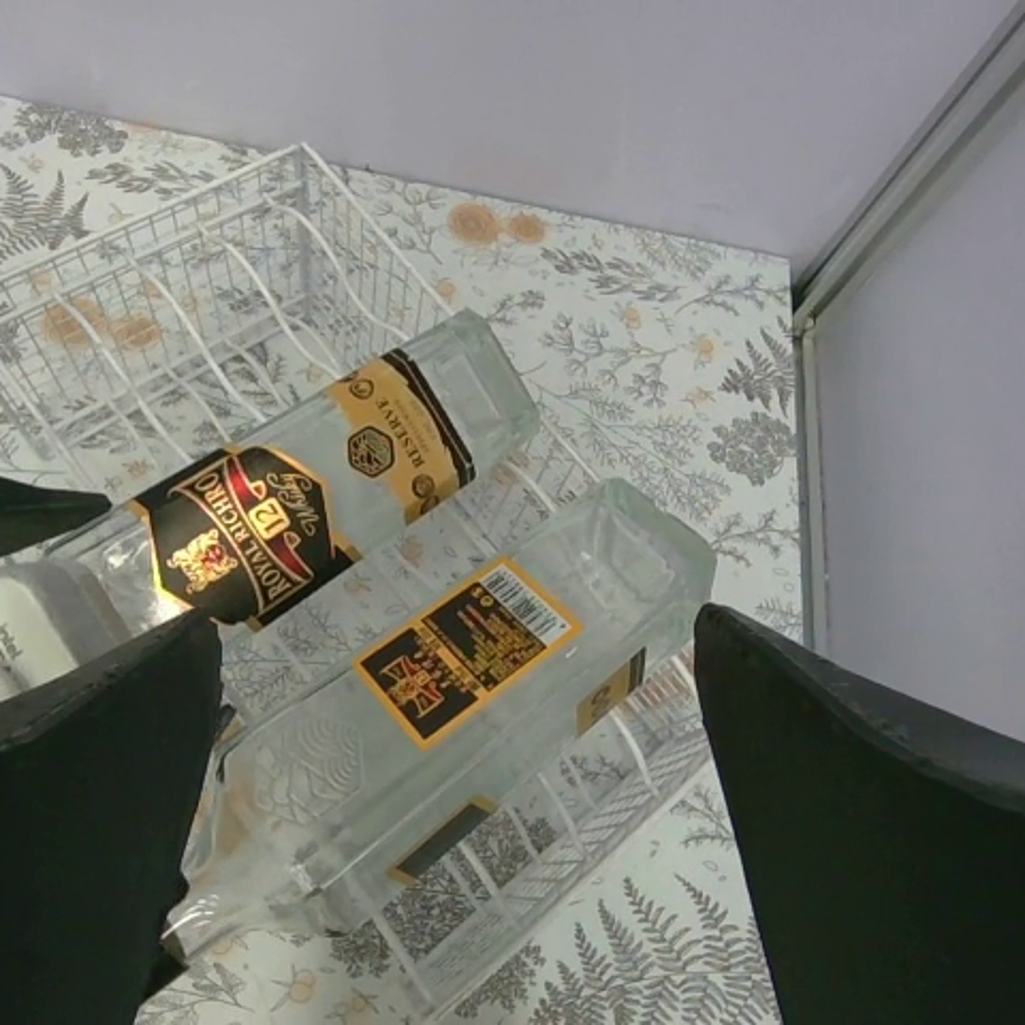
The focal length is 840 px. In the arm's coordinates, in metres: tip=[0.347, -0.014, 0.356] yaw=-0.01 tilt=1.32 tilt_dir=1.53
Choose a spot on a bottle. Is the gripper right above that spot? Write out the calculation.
Bottle: pixel (349, 791)
Going straight down, the gripper lands at: (398, 766)
Gap right in the image ≈ -0.015 m
Gap up in the image ≈ -0.008 m
Image right, in the arm's axes = (cos(yaw), sin(yaw)) = (cos(-0.01), sin(-0.01)) = (1.000, -0.010)
Image up, in the arm's axes = (-sin(yaw), cos(yaw)) = (0.010, 1.000)
Move = gap right × image right + gap up × image up = -0.015 × (1.000, -0.010) + (-0.008) × (0.010, 1.000) = (-0.015, -0.008) m
Goal = tip + move = (0.347, -0.014) + (-0.015, -0.008) = (0.332, -0.022) m
Length of the move = √((-0.015)² + (-0.008)²) = 0.017 m
Lined up (within 0.02 m)? 0.017 < 0.02, so yes
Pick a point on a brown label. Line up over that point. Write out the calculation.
Brown label: pixel (404, 438)
Going straight down, the gripper lands at: (398, 766)
Gap right in the image ≈ -0.001 m
Gap up in the image ≈ 0.124 m
Image right, in the arm's axes = (cos(yaw), sin(yaw)) = (cos(-0.01), sin(-0.01)) = (1.000, -0.010)
Image up, in the arm's axes = (-sin(yaw), cos(yaw)) = (0.010, 1.000)
Move = gap right × image right + gap up × image up = -0.001 × (1.000, -0.010) + 0.124 × (0.010, 1.000) = (0.000, 0.124) m
Goal = tip + move = (0.347, -0.014) + (0.000, 0.124) = (0.347, 0.110) m
Length of the move = √(0.000² + 0.124²) = 0.124 m
Lined up to begin with (within 0.02 m)? 0.124 ≥ 0.02, so no
